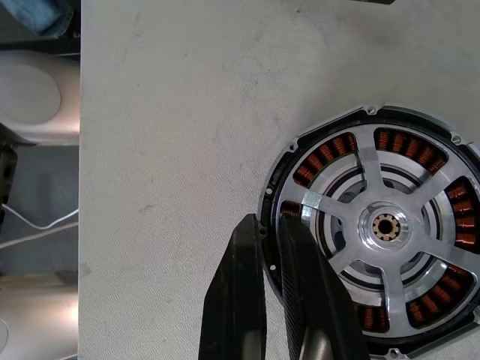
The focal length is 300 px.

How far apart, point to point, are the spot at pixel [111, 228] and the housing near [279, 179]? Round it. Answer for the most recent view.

about 10 cm

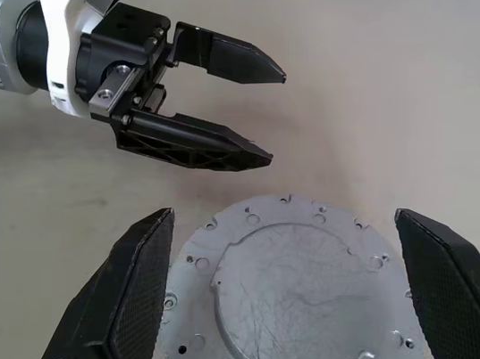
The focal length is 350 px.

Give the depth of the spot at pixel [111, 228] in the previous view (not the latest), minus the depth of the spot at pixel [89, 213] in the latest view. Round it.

-5 cm

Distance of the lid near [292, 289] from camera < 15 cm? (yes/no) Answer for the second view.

yes

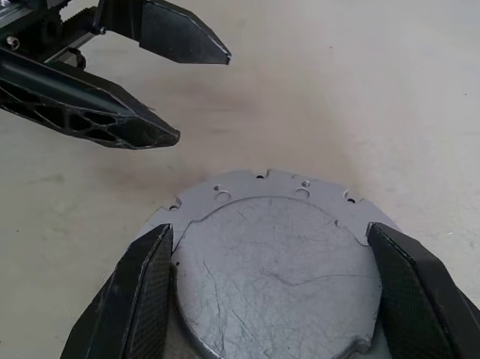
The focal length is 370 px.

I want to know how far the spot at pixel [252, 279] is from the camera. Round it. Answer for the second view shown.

about 12 cm

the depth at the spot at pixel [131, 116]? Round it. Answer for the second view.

about 16 cm

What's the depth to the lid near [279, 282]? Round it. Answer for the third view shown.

about 10 cm

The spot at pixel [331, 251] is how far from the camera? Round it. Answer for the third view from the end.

about 10 cm

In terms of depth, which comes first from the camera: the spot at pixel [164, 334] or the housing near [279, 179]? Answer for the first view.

the housing near [279, 179]

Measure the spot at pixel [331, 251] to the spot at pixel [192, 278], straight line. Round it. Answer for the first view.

about 7 cm

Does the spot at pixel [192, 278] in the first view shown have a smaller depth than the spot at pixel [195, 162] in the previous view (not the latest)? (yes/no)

yes

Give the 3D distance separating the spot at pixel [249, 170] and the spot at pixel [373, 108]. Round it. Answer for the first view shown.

about 7 cm

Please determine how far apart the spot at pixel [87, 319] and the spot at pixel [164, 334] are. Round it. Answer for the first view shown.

about 4 cm

